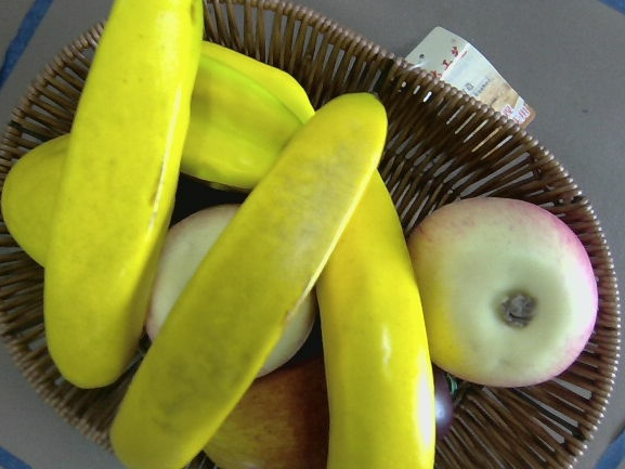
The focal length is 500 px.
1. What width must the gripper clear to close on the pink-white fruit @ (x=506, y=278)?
About 2.6 inches.
